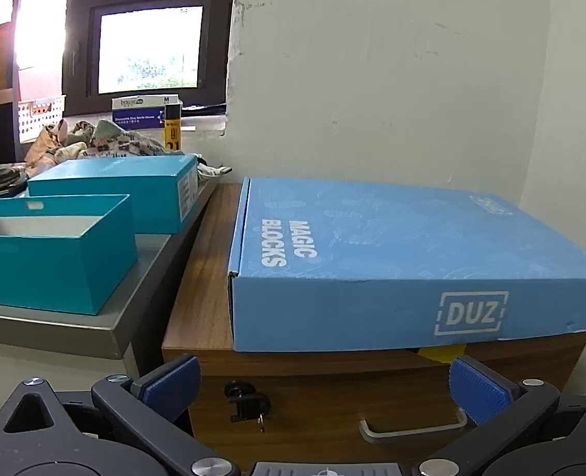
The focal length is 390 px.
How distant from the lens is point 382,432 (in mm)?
307

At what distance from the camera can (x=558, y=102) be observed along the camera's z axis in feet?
1.841

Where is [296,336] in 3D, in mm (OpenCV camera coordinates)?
(2, 63, 243)

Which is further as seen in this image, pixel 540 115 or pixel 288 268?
pixel 540 115

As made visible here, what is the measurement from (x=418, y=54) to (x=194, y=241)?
489 mm

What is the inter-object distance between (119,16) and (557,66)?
1568 mm

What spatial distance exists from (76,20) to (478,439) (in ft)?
6.124

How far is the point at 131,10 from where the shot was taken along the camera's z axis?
1.301 m

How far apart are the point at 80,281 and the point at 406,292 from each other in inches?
8.04

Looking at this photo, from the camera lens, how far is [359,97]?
2.043 feet

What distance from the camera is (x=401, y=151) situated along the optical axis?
65.9cm

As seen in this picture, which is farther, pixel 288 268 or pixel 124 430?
pixel 288 268

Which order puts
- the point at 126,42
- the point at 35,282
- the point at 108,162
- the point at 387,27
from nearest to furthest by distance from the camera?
the point at 35,282 < the point at 108,162 < the point at 387,27 < the point at 126,42

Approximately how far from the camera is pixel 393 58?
1.956ft

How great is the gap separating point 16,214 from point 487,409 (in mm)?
359

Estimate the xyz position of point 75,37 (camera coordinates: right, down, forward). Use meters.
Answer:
(-0.956, -0.875, 1.319)

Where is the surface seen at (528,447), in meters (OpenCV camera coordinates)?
(0.045, 0.040, 0.056)

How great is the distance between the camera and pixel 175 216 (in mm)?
337

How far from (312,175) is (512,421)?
62.6cm

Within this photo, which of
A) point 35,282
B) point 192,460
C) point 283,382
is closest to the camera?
point 192,460

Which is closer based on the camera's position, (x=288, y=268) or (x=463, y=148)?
(x=288, y=268)

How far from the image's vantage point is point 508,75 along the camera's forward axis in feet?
1.968

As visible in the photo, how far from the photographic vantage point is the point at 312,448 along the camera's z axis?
0.306m
